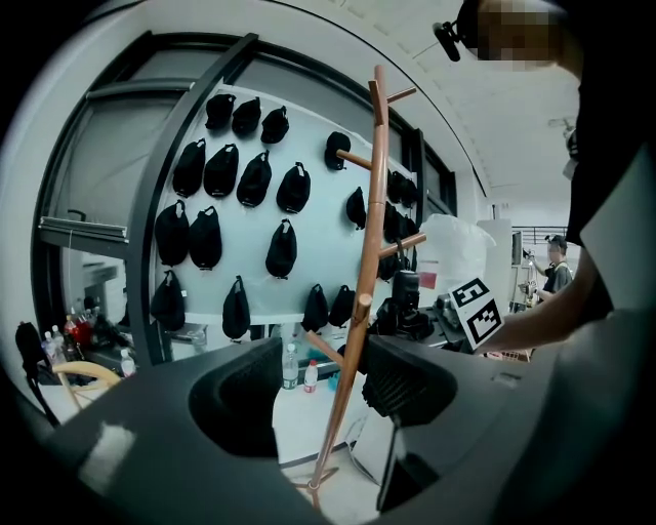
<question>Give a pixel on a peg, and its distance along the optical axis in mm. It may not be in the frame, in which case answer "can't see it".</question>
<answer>x=404, y=242, 250 millimetres</answer>
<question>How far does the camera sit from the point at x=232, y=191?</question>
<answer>Around 612 millimetres.</answer>
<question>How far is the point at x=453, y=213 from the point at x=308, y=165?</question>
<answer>Around 1998 millimetres.</answer>
